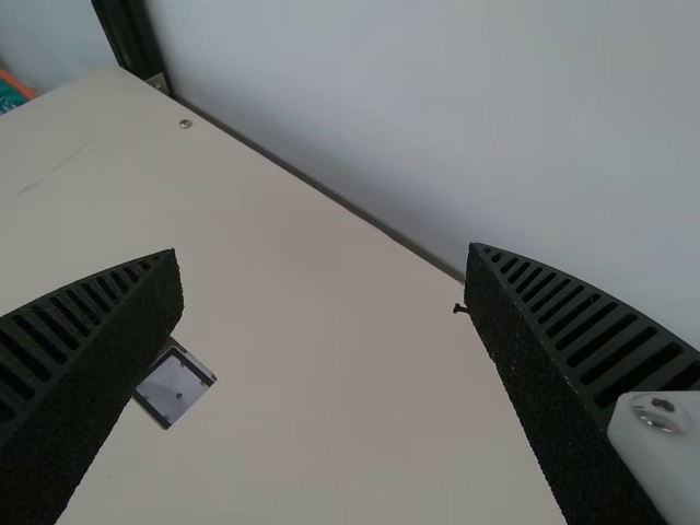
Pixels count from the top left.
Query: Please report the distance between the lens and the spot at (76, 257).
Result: Roughly 38.7 centimeters from the viewpoint.
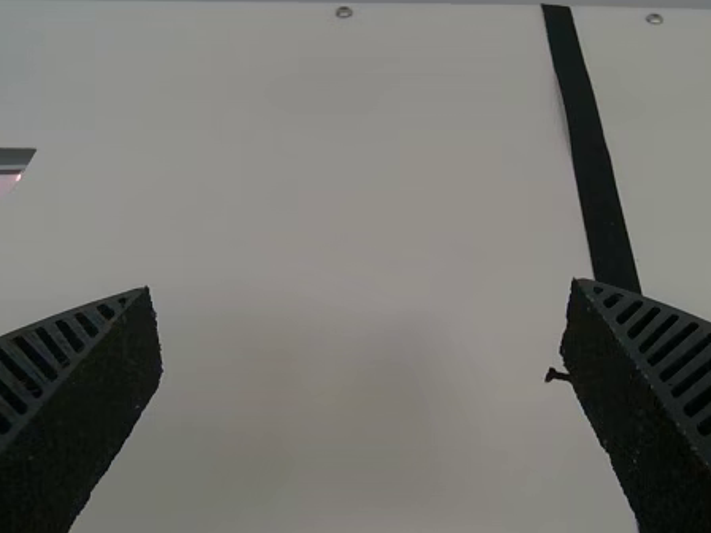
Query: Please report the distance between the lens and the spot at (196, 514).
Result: Roughly 26.6 centimeters from the viewpoint.
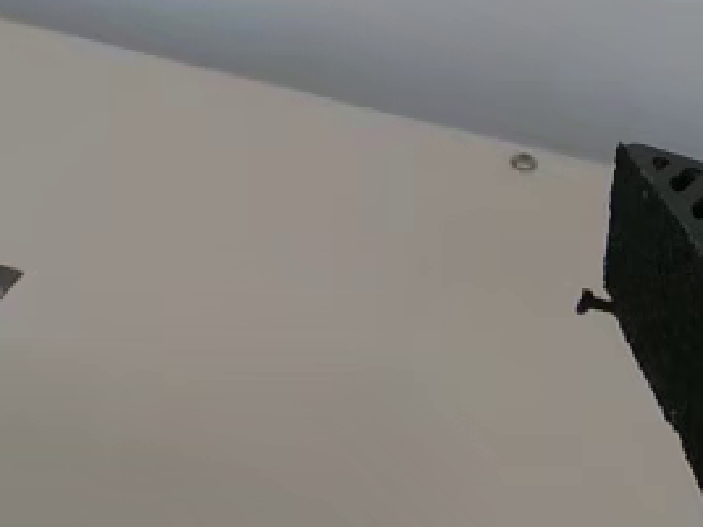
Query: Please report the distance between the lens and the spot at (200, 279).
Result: Roughly 45.0 centimeters from the viewpoint.
